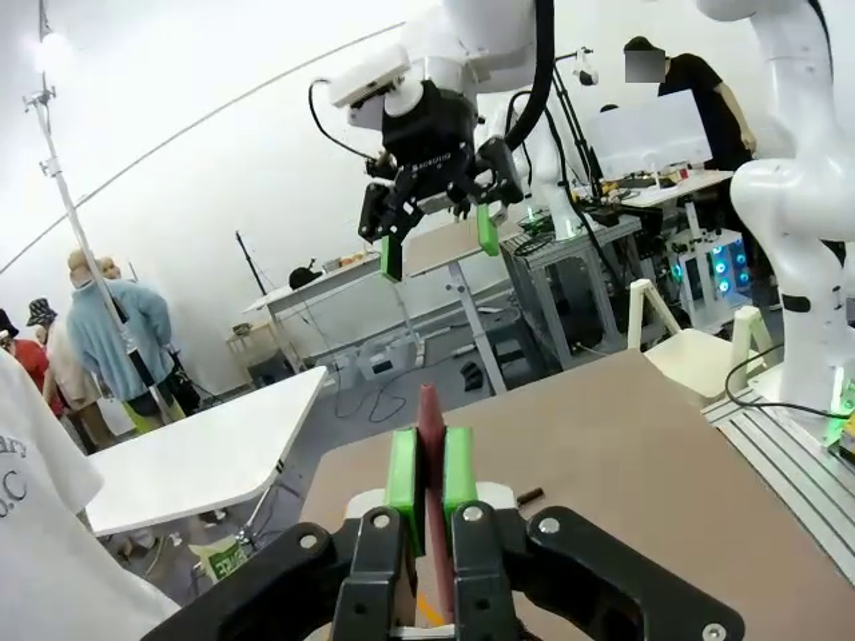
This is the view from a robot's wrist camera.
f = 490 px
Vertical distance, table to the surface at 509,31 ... 50.7 cm
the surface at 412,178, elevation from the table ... 39.7 cm
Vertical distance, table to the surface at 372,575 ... 33.4 cm
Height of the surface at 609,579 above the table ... 31.8 cm
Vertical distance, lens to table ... 40.2 cm
